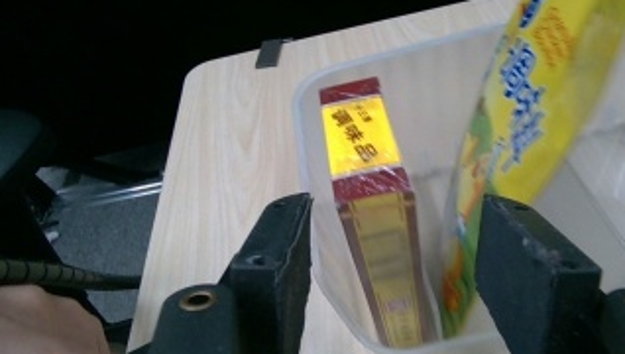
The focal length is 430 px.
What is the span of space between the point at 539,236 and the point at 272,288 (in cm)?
5.0

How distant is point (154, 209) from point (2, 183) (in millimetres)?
973

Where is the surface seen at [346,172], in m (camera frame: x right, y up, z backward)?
(0.011, 0.001, -0.131)

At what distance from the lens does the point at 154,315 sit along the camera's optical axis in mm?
267

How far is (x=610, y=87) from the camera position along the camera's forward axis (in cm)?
25.4

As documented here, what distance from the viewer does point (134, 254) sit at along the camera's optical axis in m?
1.160

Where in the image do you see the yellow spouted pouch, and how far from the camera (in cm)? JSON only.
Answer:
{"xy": [515, 107], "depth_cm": 14.8}

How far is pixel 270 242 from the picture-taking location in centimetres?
7.9

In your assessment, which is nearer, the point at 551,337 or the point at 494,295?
the point at 551,337

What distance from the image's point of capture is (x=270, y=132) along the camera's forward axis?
0.357m

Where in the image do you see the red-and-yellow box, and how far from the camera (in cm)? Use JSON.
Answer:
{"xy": [376, 244], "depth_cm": 13.8}

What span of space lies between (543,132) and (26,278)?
0.200 m

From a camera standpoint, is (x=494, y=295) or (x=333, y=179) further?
(x=333, y=179)

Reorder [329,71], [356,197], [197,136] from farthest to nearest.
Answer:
[197,136] → [329,71] → [356,197]

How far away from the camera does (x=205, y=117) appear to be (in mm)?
391

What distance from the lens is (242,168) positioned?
336 millimetres

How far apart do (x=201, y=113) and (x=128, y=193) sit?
1.022 metres

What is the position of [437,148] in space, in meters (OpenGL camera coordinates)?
(0.083, 0.019, -0.278)

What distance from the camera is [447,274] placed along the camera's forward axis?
177 mm
